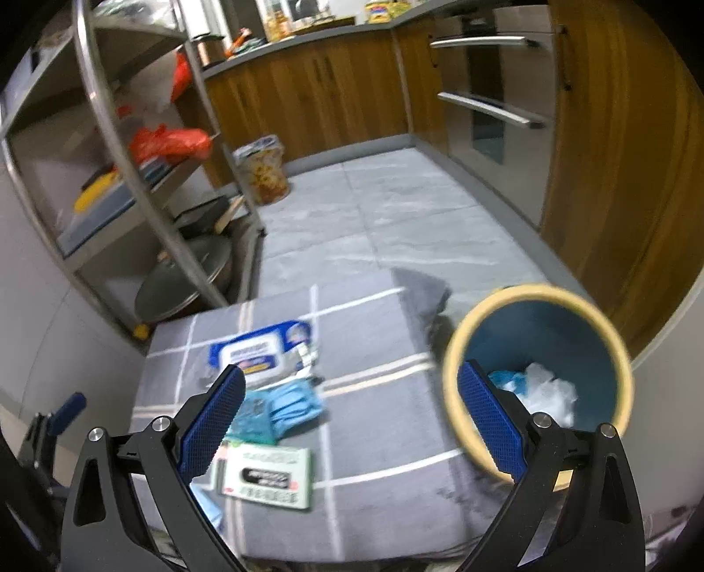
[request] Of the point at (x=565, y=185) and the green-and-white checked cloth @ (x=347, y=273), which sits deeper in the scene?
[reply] can't see any green-and-white checked cloth
[request] Point to the floor.
[reply] (x=374, y=219)
[request] If I'm looking through this camera, how far away is the point at (x=531, y=107)? Don't use digits.
[reply] forty-two centimetres
